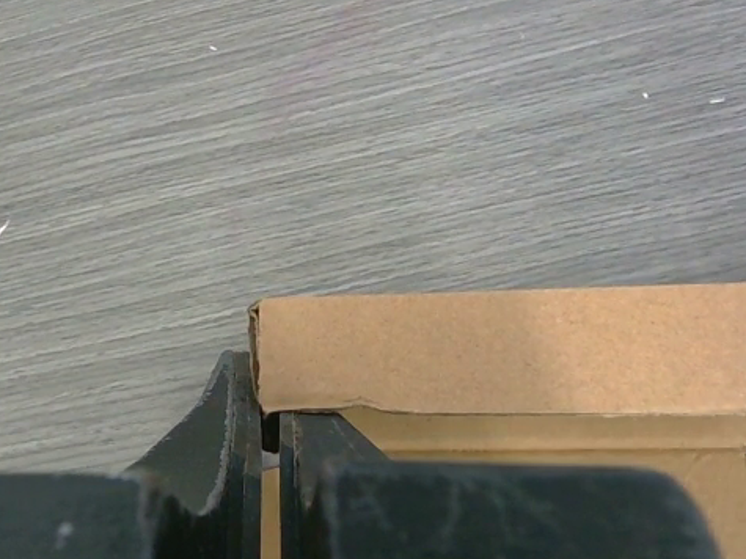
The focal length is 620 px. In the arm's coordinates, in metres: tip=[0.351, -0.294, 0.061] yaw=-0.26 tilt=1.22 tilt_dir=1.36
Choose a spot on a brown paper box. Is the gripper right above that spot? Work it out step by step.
Brown paper box: pixel (646, 376)
Where the gripper would land: (268, 375)
Error right in the picture ≈ 0.069 m
Error up in the picture ≈ -0.011 m
Picture right, in the arm's axes = (cos(yaw), sin(yaw)) = (cos(-0.26), sin(-0.26)) = (0.966, -0.257)
Picture up, in the arm's axes = (-sin(yaw), cos(yaw)) = (0.257, 0.966)
Move = error right × picture right + error up × picture up = 0.069 × (0.966, -0.257) + (-0.011) × (0.257, 0.966) = (0.064, -0.028) m
Goal = tip + move = (0.351, -0.294) + (0.064, -0.028) = (0.415, -0.322) m
Distance to move = √(0.064² + (-0.028)²) = 0.070 m
Lined up (within 0.02 m)? 0.070 ≥ 0.02, so no
